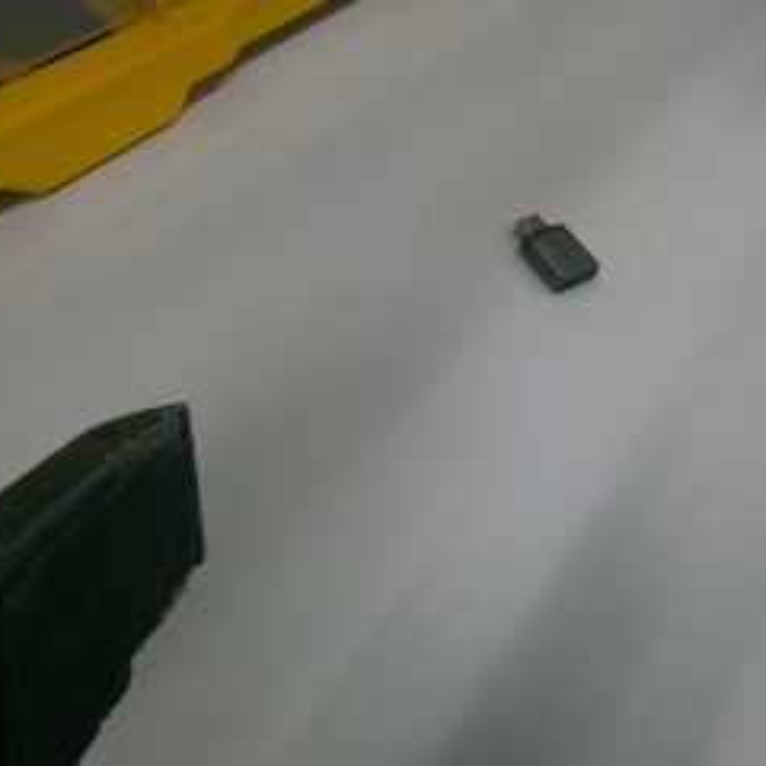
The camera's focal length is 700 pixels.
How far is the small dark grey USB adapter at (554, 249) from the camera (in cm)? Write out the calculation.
Actual size ~ 1.5 cm
Opposite edges: (533, 268), (572, 235)
Apparent size = sqrt((572 - 533)**2 + (268 - 235)**2) = 51 px
Distance = focal length * actual size / apparent size = 700 * 1.5 / 51 = 20.6 cm
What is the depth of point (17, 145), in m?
0.18
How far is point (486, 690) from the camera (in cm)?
13.8
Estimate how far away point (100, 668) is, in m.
0.07
